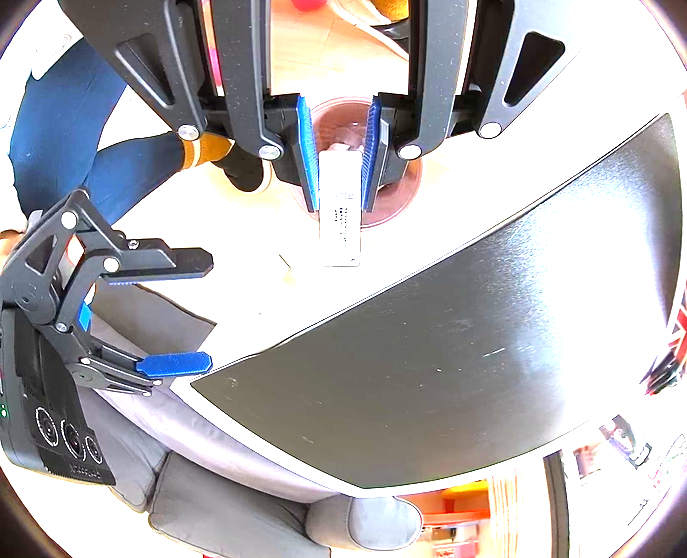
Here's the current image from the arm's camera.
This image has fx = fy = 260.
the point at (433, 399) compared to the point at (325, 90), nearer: point at (433, 399)
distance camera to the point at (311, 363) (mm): 220
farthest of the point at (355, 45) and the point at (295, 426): point at (355, 45)
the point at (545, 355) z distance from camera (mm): 177
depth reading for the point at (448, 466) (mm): 317
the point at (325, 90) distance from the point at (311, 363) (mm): 536
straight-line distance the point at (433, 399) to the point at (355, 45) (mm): 639
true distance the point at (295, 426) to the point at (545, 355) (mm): 299
